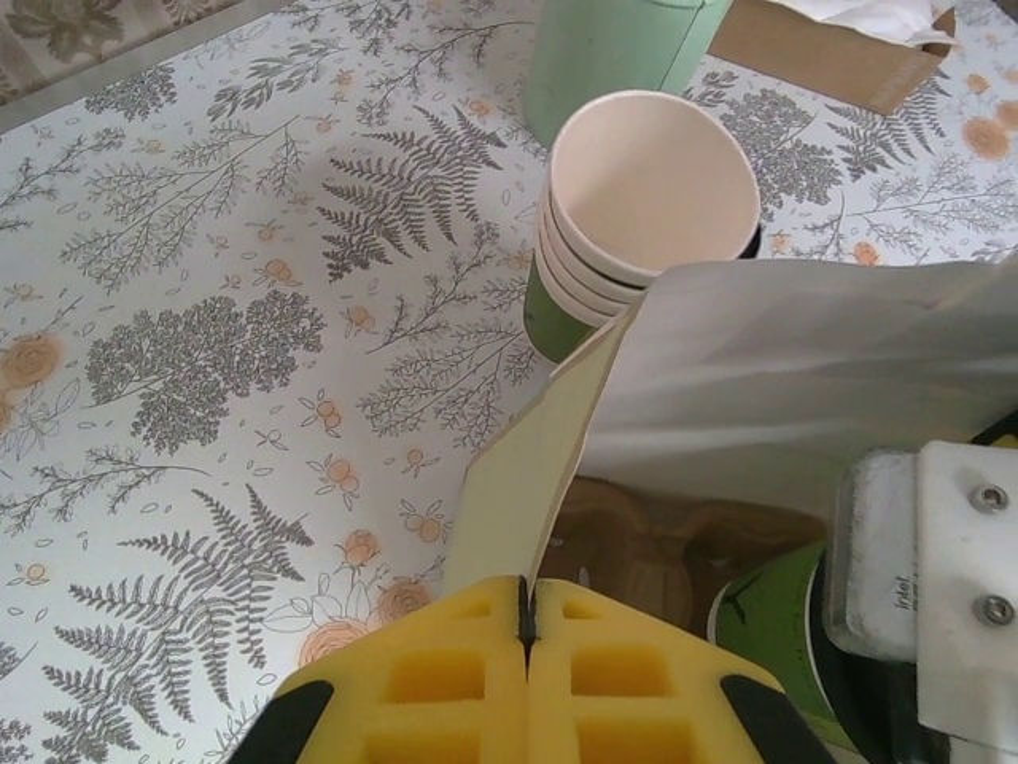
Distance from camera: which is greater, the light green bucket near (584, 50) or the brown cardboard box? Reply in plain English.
the brown cardboard box
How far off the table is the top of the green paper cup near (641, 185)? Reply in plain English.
Its top is 156 mm up.
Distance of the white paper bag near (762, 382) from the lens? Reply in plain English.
I'd estimate 184 mm.
